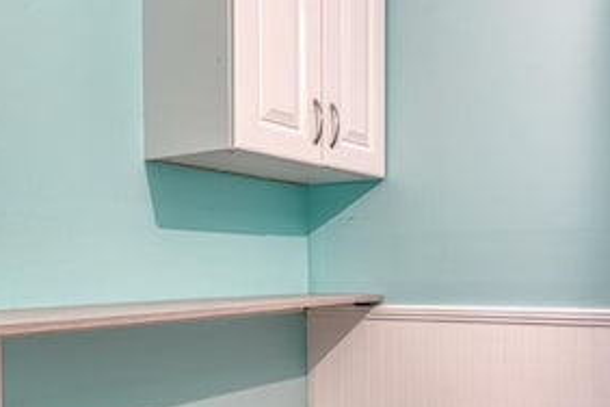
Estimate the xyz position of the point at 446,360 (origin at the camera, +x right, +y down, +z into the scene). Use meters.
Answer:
(0.42, 0.47, 1.77)

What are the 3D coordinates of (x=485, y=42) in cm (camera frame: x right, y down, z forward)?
(53, -47, 179)

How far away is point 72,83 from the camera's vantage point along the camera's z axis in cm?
163

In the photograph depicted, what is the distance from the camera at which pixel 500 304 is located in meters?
1.69

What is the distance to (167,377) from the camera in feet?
5.66

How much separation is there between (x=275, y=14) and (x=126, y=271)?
0.75m

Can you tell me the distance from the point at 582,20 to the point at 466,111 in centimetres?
40

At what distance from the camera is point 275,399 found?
2.00 m

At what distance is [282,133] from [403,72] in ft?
1.77

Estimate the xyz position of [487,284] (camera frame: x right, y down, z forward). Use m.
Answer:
(0.53, 0.24, 1.72)

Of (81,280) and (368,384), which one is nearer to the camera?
(81,280)

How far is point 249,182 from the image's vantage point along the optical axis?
2010 mm

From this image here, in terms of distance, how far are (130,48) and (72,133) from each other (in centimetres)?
28

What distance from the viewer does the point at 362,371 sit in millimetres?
1962

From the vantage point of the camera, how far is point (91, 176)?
5.37 feet

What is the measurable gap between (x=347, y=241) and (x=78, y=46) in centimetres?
91

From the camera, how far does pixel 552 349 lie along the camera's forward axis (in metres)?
1.56

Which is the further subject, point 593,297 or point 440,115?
point 440,115

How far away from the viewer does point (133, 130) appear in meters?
1.73

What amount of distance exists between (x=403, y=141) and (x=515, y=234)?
0.48m
